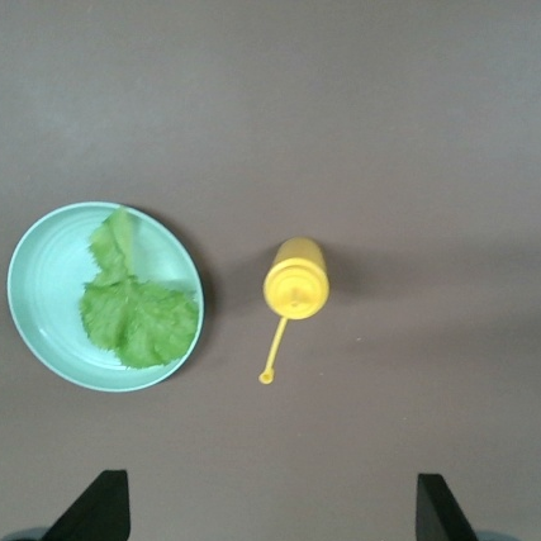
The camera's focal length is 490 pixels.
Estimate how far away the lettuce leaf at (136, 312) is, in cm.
50.1
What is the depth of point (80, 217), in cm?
48.5
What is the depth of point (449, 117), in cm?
46.5
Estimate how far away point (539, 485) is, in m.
0.574
